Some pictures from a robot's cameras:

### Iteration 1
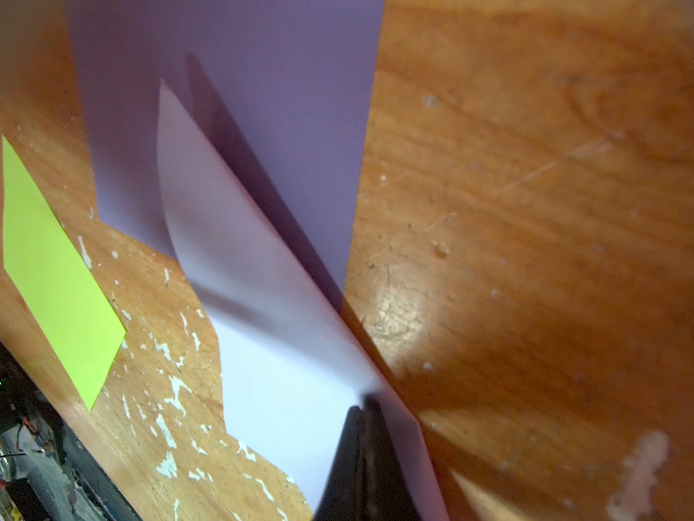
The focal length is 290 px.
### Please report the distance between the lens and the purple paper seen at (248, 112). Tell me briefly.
It's 0.093 metres away.

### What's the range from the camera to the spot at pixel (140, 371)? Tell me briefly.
0.191 metres.

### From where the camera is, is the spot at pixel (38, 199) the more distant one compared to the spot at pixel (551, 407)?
yes

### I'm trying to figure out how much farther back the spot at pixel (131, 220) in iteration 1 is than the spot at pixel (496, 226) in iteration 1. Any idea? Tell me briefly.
The spot at pixel (131, 220) in iteration 1 sits 0.083 metres further back.


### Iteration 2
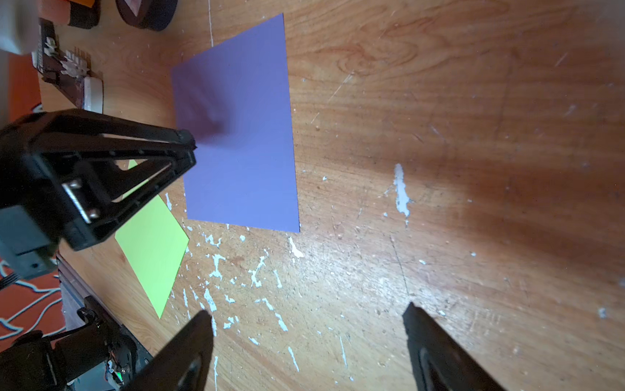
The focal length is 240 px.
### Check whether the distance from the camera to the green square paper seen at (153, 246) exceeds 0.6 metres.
no

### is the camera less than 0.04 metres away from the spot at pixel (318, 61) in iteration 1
no

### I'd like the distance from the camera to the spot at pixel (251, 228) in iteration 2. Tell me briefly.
The spot at pixel (251, 228) in iteration 2 sits about 0.214 metres away.

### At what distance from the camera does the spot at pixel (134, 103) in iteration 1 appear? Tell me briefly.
Depth: 0.122 metres.

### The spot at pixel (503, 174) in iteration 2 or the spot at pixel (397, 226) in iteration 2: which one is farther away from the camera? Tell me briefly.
It would be the spot at pixel (397, 226) in iteration 2.

